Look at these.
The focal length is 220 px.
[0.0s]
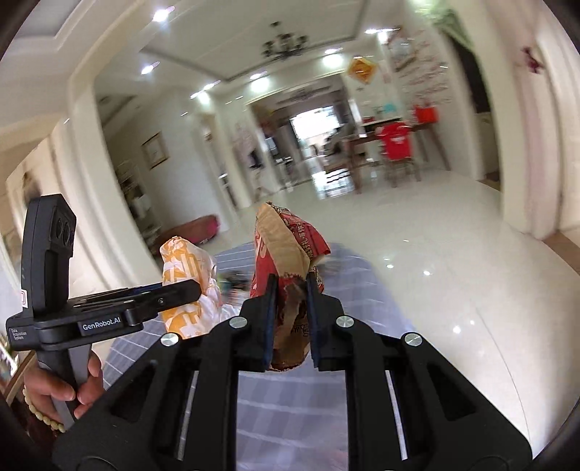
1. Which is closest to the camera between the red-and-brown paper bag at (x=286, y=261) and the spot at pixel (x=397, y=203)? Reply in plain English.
Looking at the red-and-brown paper bag at (x=286, y=261) and the spot at pixel (x=397, y=203), the camera sits closer to the red-and-brown paper bag at (x=286, y=261).
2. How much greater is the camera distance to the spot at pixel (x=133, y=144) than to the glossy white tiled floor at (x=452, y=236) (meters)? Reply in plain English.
In this image, the spot at pixel (x=133, y=144) is behind the glossy white tiled floor at (x=452, y=236) by roughly 1.6 meters.
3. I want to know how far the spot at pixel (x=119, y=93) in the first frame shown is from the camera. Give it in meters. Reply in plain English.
The camera depth at the spot at pixel (x=119, y=93) in the first frame shown is 2.0 meters.
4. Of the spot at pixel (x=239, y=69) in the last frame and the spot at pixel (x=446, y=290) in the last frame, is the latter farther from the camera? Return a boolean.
False
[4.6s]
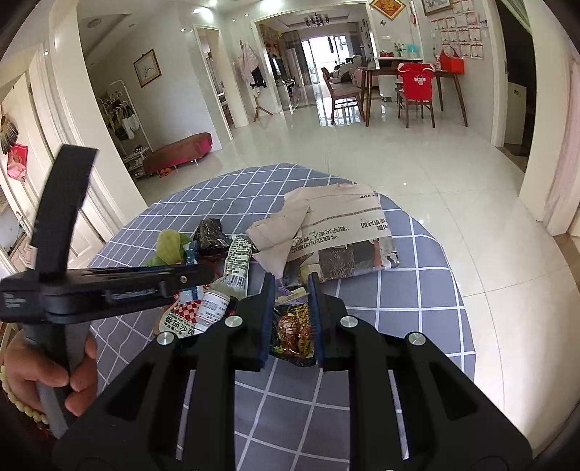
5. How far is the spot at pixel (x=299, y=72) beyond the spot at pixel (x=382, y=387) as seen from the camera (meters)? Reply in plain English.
The distance from the camera to the spot at pixel (x=299, y=72) exceeds that to the spot at pixel (x=382, y=387) by 4.0 meters.
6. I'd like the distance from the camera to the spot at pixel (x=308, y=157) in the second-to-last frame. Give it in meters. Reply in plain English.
The distance from the camera to the spot at pixel (x=308, y=157) in the second-to-last frame is 4.9 meters.
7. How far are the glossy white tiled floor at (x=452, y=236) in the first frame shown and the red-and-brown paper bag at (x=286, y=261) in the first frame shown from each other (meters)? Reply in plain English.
The distance of the glossy white tiled floor at (x=452, y=236) in the first frame shown from the red-and-brown paper bag at (x=286, y=261) in the first frame shown is about 1.7 meters.
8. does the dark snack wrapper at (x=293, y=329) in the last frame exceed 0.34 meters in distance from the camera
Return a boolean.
False
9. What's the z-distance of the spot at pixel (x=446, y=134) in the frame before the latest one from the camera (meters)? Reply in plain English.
The distance between the lens and the spot at pixel (x=446, y=134) in the frame before the latest one is 2.3 meters.
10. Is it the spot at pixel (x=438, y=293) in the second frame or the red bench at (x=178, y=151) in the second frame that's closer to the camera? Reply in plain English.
For the spot at pixel (x=438, y=293) in the second frame versus the red bench at (x=178, y=151) in the second frame, closer to the camera is the spot at pixel (x=438, y=293) in the second frame.
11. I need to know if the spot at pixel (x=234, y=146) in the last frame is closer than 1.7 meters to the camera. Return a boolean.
False
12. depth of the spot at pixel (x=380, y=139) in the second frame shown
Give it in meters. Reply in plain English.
The depth of the spot at pixel (x=380, y=139) in the second frame shown is 2.0 meters.
